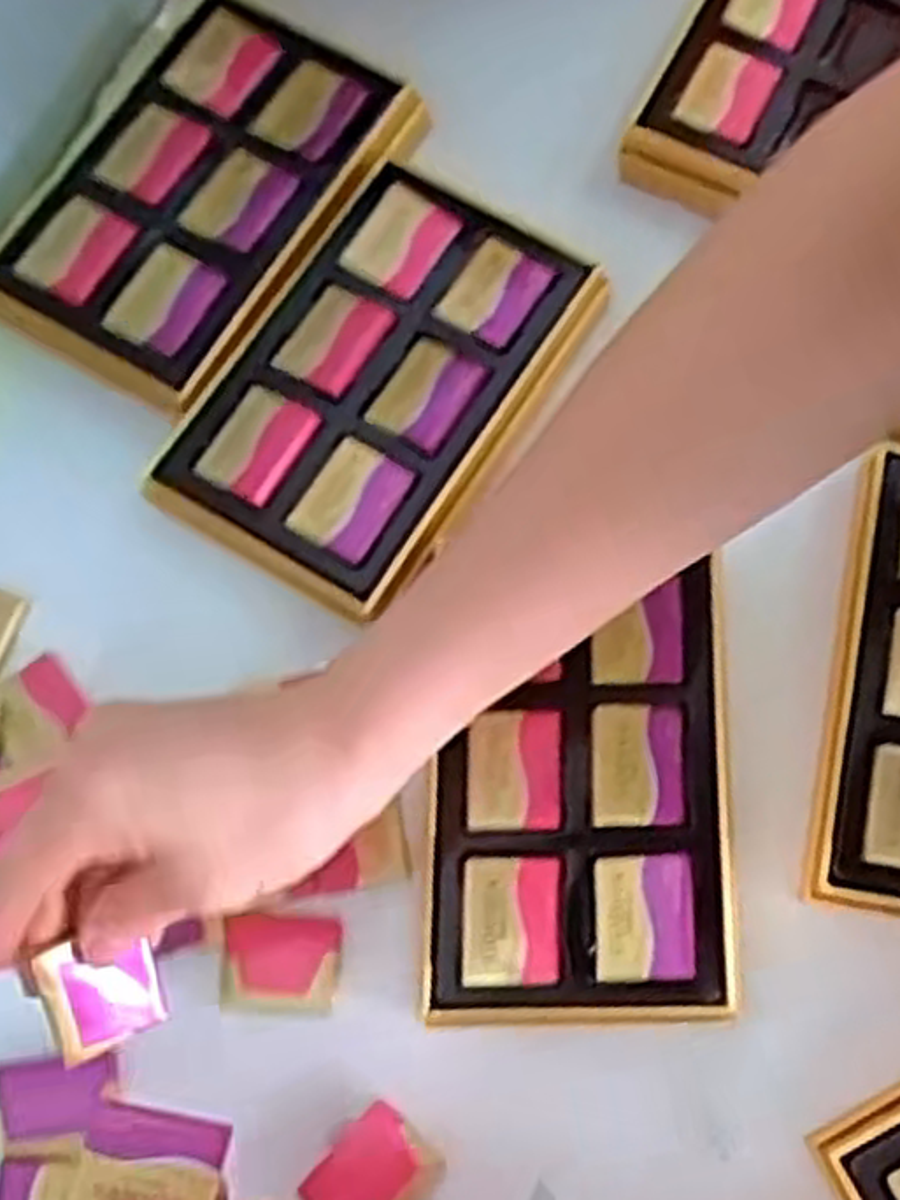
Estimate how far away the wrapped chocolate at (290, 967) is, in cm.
42.0
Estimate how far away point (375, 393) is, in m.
0.448
